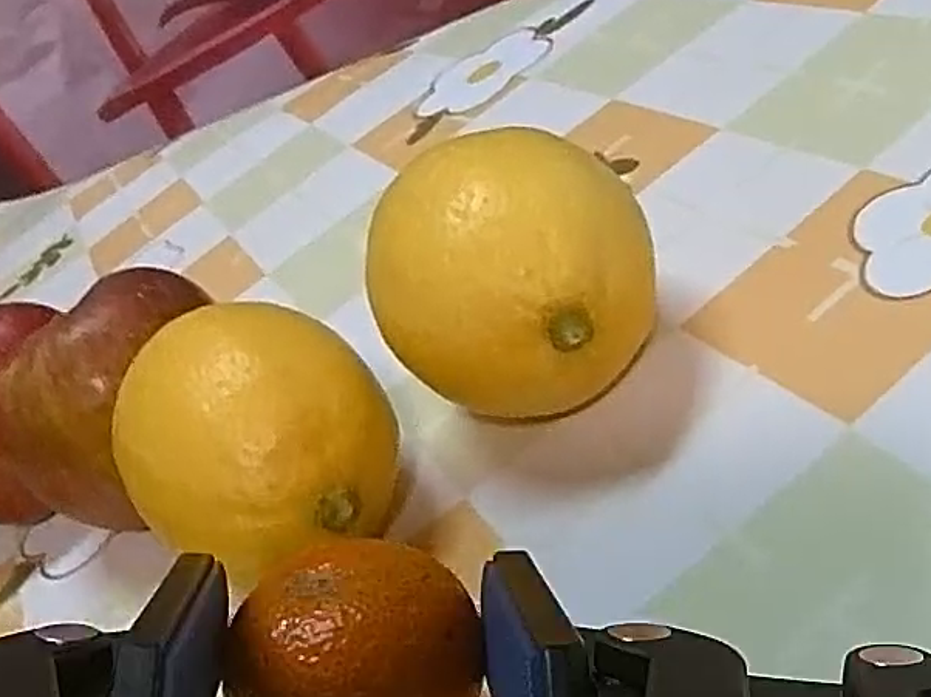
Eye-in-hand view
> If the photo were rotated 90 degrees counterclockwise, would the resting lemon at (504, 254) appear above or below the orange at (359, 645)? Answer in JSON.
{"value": "above"}
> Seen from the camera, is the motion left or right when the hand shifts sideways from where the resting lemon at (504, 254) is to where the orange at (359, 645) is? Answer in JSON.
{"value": "left"}
